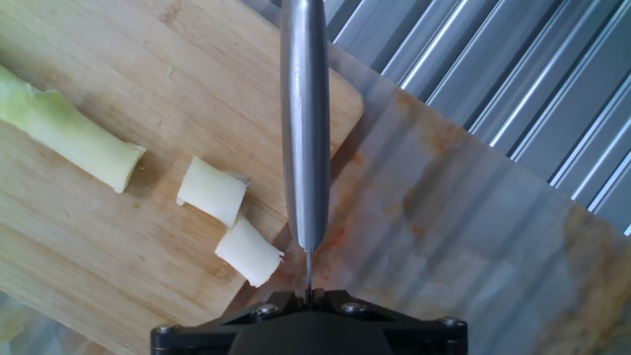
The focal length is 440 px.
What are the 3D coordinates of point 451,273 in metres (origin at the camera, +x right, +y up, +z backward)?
(0.100, -0.076, -0.339)

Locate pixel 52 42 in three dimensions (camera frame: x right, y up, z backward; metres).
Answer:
(-0.159, 0.078, -0.267)

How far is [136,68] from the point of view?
275 millimetres

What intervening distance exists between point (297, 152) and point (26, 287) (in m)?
0.242

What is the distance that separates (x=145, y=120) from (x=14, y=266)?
4.94 inches

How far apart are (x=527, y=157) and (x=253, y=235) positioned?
21.0 centimetres

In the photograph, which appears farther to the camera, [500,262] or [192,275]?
[500,262]

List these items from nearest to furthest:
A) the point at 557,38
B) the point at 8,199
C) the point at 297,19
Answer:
1. the point at 297,19
2. the point at 8,199
3. the point at 557,38

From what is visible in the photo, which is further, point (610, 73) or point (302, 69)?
point (610, 73)

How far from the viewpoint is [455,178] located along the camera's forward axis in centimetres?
32.9

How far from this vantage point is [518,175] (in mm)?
334

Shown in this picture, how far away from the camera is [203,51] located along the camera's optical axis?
0.278 metres

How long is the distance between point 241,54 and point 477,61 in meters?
0.167

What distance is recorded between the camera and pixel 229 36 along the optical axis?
27.8cm

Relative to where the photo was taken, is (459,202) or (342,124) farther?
(459,202)

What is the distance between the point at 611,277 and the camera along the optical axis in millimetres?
354

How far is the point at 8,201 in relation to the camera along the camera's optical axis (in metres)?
0.277

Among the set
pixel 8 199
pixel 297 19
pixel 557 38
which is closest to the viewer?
pixel 297 19

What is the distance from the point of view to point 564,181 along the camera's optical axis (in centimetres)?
33.9

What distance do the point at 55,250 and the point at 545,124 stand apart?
0.350 m

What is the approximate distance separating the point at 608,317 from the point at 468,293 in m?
0.122

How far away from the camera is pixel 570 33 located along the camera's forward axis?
32.4 centimetres

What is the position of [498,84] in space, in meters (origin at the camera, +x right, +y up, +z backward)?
(0.130, 0.064, -0.324)
